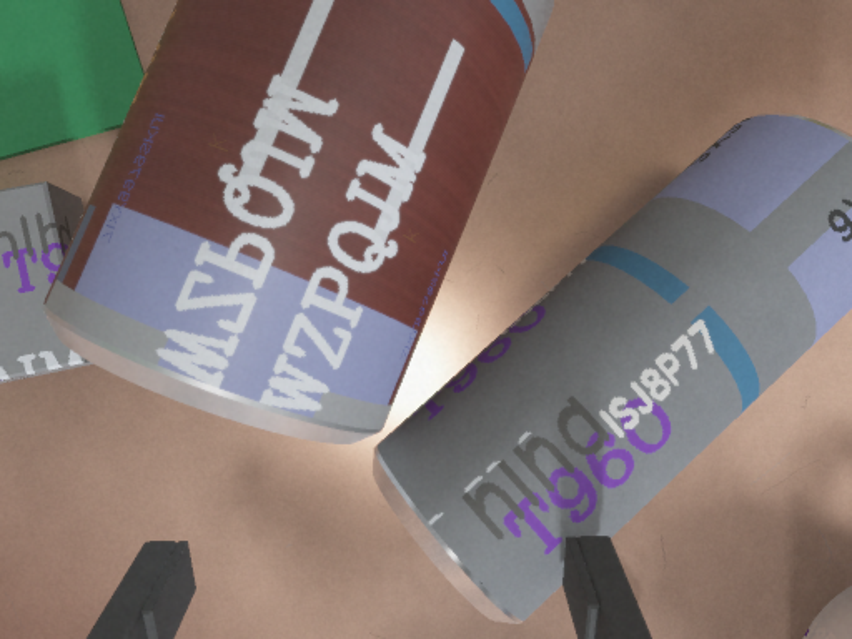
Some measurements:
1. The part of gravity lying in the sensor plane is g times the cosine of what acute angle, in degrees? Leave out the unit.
84
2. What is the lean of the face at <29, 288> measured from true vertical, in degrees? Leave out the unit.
90
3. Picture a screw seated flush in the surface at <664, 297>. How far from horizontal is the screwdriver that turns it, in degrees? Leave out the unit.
62
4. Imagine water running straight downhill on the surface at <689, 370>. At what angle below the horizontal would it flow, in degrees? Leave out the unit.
3
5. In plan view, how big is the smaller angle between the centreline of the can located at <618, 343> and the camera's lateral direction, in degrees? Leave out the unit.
41
